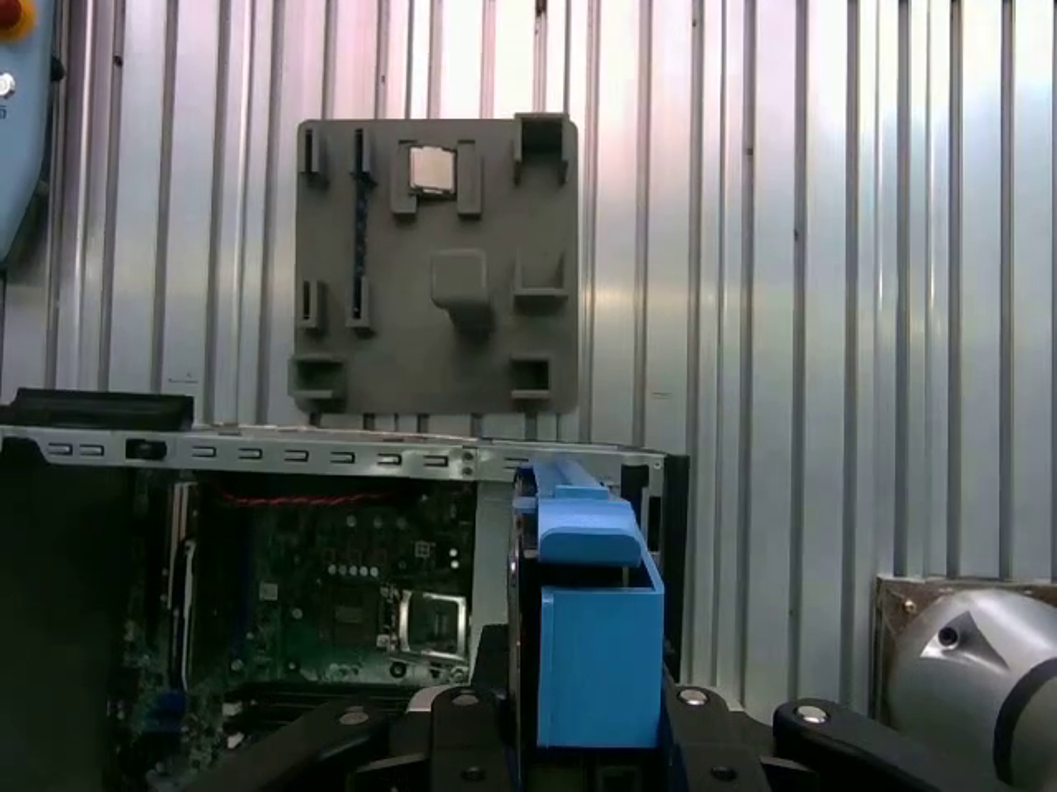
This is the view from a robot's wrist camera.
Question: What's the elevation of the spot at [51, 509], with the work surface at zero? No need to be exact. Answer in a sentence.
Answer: The spot at [51, 509] is 105 mm above the work surface.

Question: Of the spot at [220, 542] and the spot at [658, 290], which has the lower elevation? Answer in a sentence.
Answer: Of the spot at [220, 542] and the spot at [658, 290], the spot at [658, 290] is lower.

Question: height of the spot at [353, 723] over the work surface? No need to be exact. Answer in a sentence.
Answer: Measured up from the work surface, the spot at [353, 723] is at 380 mm.

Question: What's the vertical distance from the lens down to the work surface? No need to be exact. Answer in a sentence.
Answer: The lens's height over the work surface is 487 mm.

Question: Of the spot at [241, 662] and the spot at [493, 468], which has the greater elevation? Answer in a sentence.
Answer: Of the spot at [241, 662] and the spot at [493, 468], the spot at [493, 468] is higher.

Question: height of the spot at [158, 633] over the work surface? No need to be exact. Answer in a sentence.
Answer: Measured up from the work surface, the spot at [158, 633] is at 19 mm.

